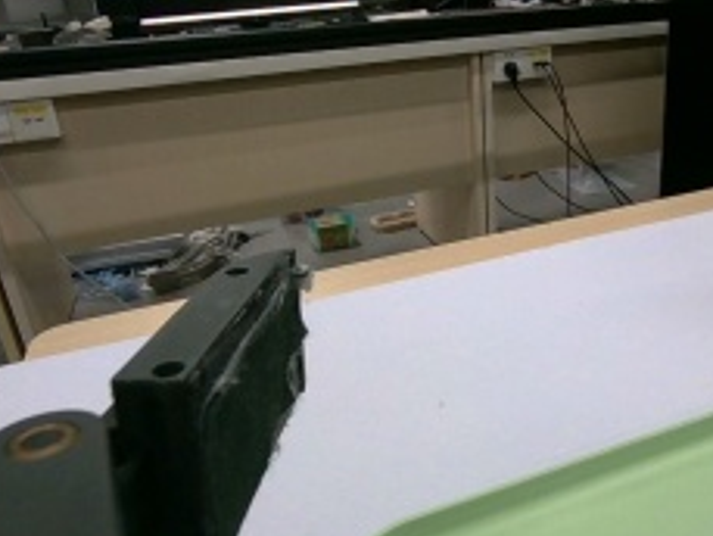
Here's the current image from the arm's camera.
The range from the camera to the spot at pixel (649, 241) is 0.53 metres.
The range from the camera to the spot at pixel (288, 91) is 1.61 metres.
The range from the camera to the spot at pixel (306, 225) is 2.58 metres.
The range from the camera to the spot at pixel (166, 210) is 1.67 metres.
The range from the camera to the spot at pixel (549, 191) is 2.37 metres.
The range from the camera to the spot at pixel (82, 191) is 1.61 metres.
